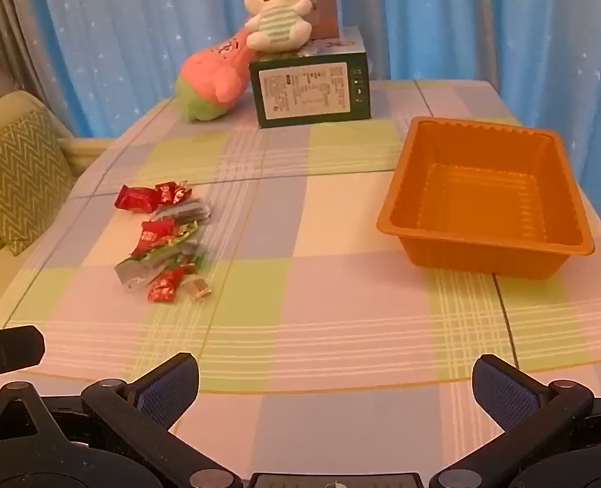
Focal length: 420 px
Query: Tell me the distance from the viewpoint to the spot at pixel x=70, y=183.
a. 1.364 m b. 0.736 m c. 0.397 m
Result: a. 1.364 m
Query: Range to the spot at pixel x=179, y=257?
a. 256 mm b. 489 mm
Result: b. 489 mm
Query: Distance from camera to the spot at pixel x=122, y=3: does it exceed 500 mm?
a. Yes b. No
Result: a. Yes
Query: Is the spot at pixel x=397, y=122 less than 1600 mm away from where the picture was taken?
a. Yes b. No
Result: a. Yes
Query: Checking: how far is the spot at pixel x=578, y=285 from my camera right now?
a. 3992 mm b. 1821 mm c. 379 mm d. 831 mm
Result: c. 379 mm
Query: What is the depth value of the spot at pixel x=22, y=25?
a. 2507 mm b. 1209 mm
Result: b. 1209 mm
